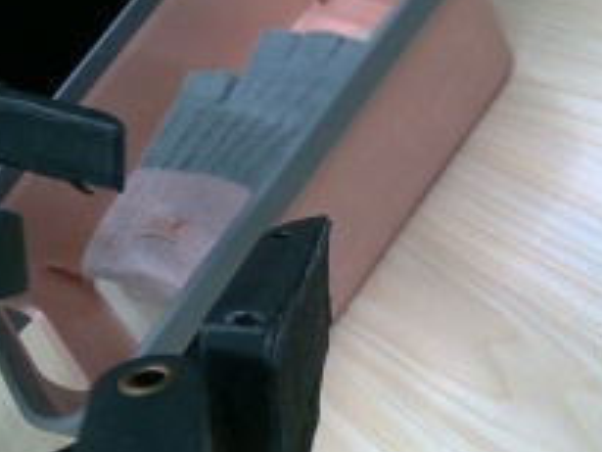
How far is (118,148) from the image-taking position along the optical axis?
0.21 m

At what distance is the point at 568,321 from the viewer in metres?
0.24

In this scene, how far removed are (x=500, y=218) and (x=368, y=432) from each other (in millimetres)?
109

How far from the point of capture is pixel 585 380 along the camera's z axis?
22.3cm

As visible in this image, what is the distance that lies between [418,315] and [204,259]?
0.327ft

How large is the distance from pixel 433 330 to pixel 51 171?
158 mm

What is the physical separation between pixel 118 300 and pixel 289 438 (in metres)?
0.33

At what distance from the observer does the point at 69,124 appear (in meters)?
0.21

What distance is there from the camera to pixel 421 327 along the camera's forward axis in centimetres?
27.6

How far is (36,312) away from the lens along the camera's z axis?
1.167 feet

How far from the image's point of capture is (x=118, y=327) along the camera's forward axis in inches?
14.98

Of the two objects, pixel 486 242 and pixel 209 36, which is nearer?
pixel 486 242

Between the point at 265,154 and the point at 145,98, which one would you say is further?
the point at 145,98

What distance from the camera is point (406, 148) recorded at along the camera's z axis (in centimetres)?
27.8

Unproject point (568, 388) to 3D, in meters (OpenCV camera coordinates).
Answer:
(0.099, 0.061, 0.225)

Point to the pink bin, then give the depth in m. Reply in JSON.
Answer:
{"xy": [436, 42], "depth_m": 0.259}

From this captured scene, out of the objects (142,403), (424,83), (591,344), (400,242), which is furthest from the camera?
(400,242)

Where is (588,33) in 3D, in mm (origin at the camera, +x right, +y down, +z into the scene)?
(139, -94, 290)
